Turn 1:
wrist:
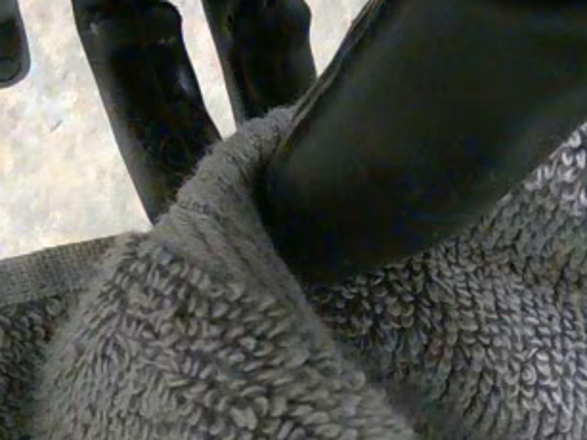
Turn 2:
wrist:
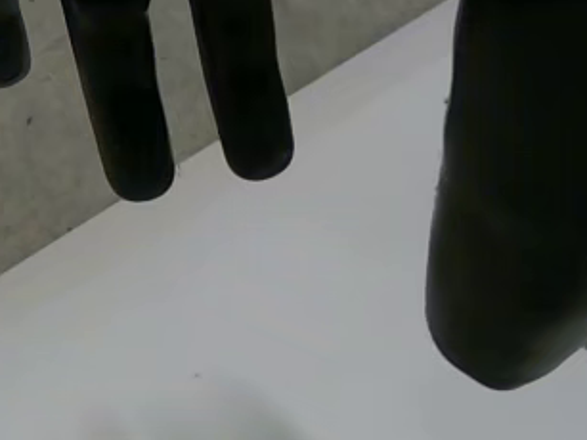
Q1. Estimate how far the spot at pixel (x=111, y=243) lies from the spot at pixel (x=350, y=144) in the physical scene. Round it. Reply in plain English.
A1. Measured in 3D, the distance from the spot at pixel (x=350, y=144) to the spot at pixel (x=111, y=243) is 20 cm.

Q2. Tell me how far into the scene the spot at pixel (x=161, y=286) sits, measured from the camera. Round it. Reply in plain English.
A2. The spot at pixel (x=161, y=286) appears at a camera distance of 45 cm.

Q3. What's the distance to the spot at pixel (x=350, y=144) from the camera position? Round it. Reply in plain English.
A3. Looking through the camera, the spot at pixel (x=350, y=144) is about 53 cm away.

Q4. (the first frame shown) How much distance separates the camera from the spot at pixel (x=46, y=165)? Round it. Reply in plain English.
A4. The range from the camera to the spot at pixel (x=46, y=165) is 57 cm.

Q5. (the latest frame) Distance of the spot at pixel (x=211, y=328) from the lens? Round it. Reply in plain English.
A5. The depth of the spot at pixel (x=211, y=328) is 37 cm.

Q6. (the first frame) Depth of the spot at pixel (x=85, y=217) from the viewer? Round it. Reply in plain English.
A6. In camera coordinates, the spot at pixel (x=85, y=217) has a depth of 59 cm.

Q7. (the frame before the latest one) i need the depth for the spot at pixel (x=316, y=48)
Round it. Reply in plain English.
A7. The spot at pixel (x=316, y=48) lies at roughly 63 cm from the camera.

